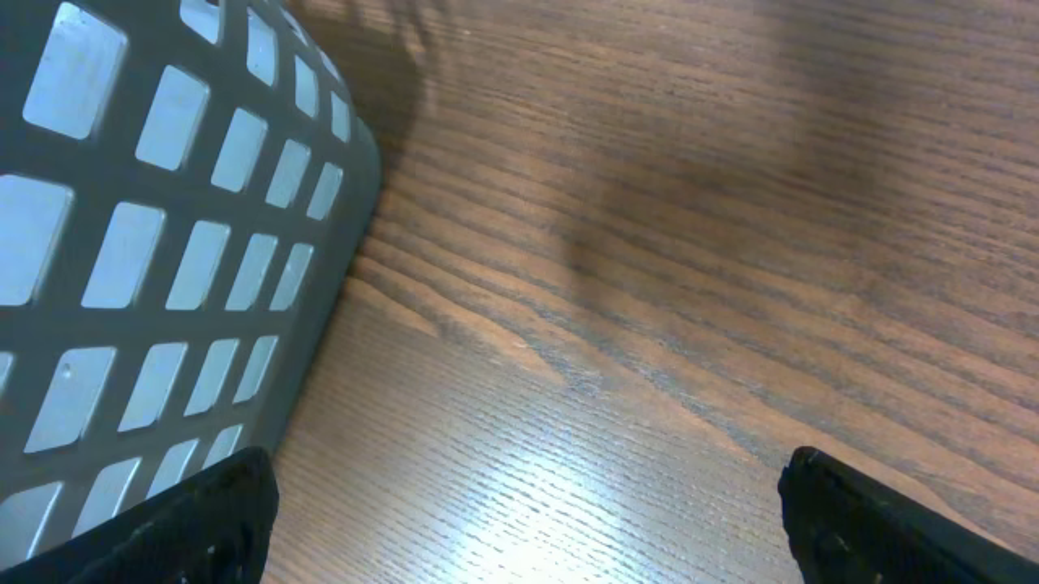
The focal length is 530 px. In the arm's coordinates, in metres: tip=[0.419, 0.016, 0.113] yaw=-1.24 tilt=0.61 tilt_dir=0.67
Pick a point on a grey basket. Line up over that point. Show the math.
Grey basket: at (189, 156)
Where the gripper would land: (588, 412)
Error right in the image ≈ -0.086 m
Error up in the image ≈ 0.070 m
Image right, in the arm's axes = (cos(yaw), sin(yaw)) = (cos(-1.24), sin(-1.24)) = (0.325, -0.946)
Image up, in the arm's axes = (-sin(yaw), cos(yaw)) = (0.946, 0.325)
Move = error right × image right + error up × image up = -0.086 × (0.325, -0.946) + 0.070 × (0.946, 0.325) = (0.038, 0.104) m
New position = tip + move = (0.419, 0.016) + (0.038, 0.104) = (0.457, 0.120) m
Distance to move = √(0.038² + 0.104²) = 0.111 m
Already lined up (within 0.02 m)? 0.111 ≥ 0.02, so no
